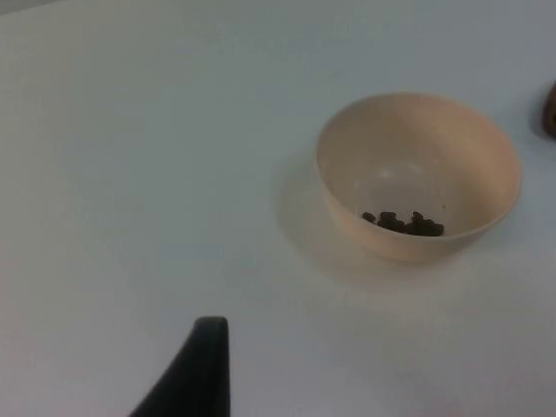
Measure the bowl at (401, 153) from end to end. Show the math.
True size ≈ 14.6 cm
Endpoints: (327, 203), (510, 142)
Size in the image = √((510 − 327)² + (203 − 142)²) = 193 px
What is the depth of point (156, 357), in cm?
42.1
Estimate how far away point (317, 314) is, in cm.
43.8
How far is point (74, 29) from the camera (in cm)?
67.7
